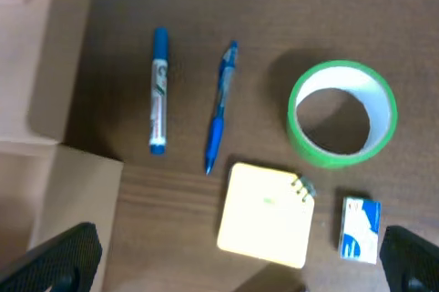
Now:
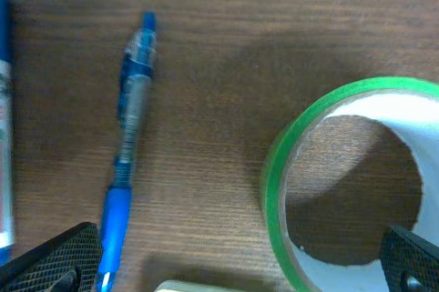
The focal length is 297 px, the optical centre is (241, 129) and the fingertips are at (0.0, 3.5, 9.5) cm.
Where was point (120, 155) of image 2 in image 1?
[220, 102]
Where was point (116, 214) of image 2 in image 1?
[217, 130]
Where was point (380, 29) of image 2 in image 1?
[347, 47]
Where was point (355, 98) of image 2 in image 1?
[323, 69]
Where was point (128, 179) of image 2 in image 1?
[223, 115]
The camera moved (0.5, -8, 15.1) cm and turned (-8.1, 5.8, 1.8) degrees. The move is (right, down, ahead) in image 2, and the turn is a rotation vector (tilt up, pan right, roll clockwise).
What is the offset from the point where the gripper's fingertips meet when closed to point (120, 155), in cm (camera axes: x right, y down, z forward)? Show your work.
Same point in image 1: (220, 102)
Lens distortion: small
Corrected for the turn = (220, 102) rotated by (8.1, -5.8, -1.8) degrees = (187, 59)
Disparity in y = 59 − 155 = -96 px
Pixels from centre = 59 − 129 = -70 px
Depth = (focal length × move down − pixels from centre × move ahead) ÷ disparity = (297 × (-8) − (-70) × 15.1) ÷ (-96) = (-2376 − (-1057)) ÷ (-96) = -1319 ÷ (-96) = 13.7 cm
Right of the camera = (x − centre x) × depth ÷ focal length = (120 − 241) × 13.7 ÷ 297 = -5.6 cm
Down from the camera = (y − centre y) × depth ÷ focal length = (155 − 129) × 13.7 ÷ 297 = 1.2 cm
Offset = (right, down, depth) − fingertips = (-5.6, 1.2, 13.7) − (0.0, 3.5, 9.5) = (-5.6, -2.3, 4.2) cm
Would closing now pinch that exact spot? no
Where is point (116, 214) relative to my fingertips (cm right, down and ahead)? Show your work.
Same point in image 1: (217, 130)
Lens distortion: small
Corrected for the turn = (217, 130) rotated by (8.1, -5.8, -1.8) degrees = (185, 89)
Disparity in y = 89 − 214 = -125 px
Pixels from centre = 89 − 129 = -40 px
Depth = (focal length × move down − pixels from centre × move ahead) ÷ disparity = (297 × (-8) − (-40) × 15.1) ÷ (-125) = (-2376 − (-604)) ÷ (-125) = -1772 ÷ (-125) = 14.2 cm
Right of the camera = (x − centre x) × depth ÷ focal length = (116 − 241) × 14.2 ÷ 297 = -6.0 cm
Down from the camera = (y − centre y) × depth ÷ focal length = (214 − 129) × 14.2 ÷ 297 = 4.1 cm
Offset = (right, down, depth) − fingertips = (-6.0, 4.1, 14.2) − (0.0, 3.5, 9.5) = (-6.0, 0.6, 4.7) cm
Would closing now pinch that exact spot? no
